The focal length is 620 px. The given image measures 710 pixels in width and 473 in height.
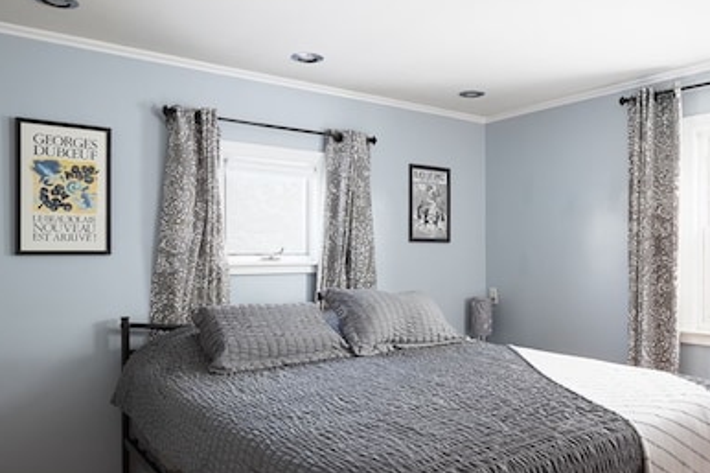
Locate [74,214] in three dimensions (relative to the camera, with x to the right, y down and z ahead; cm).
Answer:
(-139, -11, 322)

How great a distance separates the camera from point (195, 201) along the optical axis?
11.5ft

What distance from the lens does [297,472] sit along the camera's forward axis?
166cm

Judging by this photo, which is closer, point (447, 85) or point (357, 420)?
point (357, 420)

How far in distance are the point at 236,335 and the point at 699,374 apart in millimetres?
2605

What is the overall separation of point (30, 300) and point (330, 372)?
1515mm

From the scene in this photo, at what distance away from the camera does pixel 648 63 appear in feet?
11.3

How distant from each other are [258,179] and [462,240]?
5.63 ft

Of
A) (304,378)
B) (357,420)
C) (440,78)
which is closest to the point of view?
(357,420)

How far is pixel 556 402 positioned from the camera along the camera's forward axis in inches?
84.5

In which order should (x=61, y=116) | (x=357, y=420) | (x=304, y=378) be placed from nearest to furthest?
1. (x=357, y=420)
2. (x=304, y=378)
3. (x=61, y=116)

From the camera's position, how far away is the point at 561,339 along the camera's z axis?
13.8 ft

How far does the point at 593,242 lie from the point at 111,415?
10.0 feet

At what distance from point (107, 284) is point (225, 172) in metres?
0.90

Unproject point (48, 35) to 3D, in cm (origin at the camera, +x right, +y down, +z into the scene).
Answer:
(-147, -97, 317)

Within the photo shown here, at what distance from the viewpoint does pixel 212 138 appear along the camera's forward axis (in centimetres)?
353

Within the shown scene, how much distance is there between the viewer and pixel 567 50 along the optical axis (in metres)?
3.26

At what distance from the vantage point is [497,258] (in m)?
4.74

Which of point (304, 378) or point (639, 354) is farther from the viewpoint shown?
point (639, 354)

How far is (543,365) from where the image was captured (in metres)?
2.81

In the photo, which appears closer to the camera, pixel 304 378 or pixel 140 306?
pixel 304 378

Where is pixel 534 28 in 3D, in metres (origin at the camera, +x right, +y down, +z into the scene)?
(0.86, -0.99, 2.95)

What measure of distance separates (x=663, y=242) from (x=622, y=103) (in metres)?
0.92
